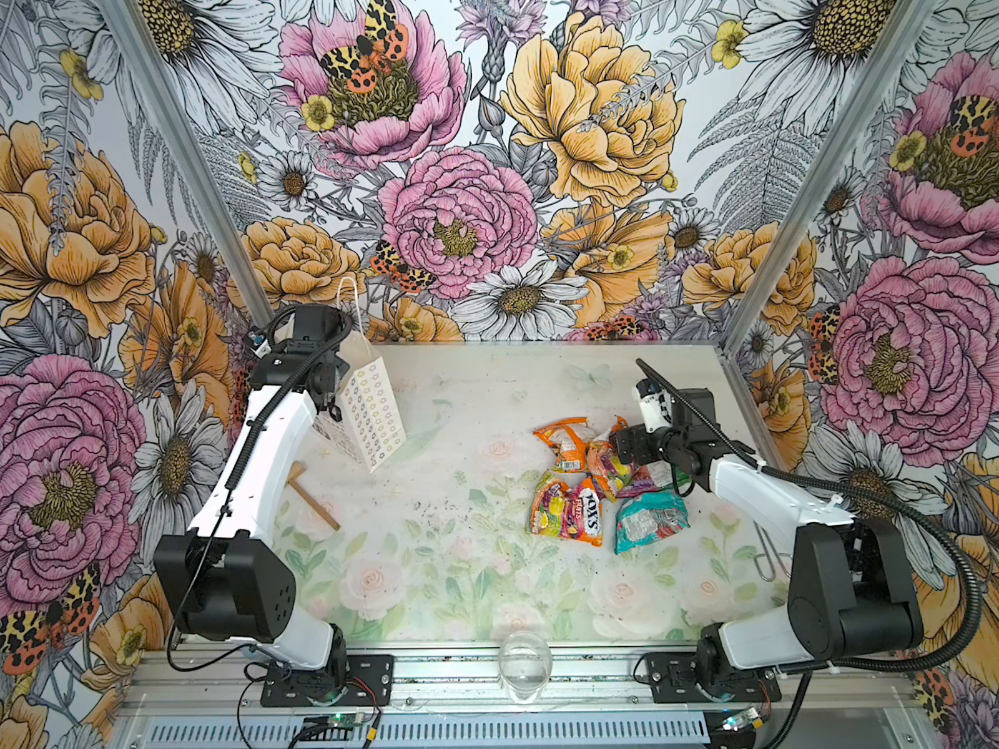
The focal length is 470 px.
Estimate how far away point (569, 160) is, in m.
0.918
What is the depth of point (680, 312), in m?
1.208
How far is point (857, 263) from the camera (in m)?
0.860
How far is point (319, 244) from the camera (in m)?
1.051
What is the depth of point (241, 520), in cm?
44.1
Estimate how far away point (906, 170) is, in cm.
75.9
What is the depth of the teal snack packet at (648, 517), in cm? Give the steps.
Endpoints: (640, 493), (655, 541)
Actual size ≈ 9.2 cm
Apparent size = √((655 − 640)² + (541 − 493)²) = 50 px
Depth = focal length × actual size ÷ apparent size = 470 × 9.2 ÷ 50 = 86.5 cm
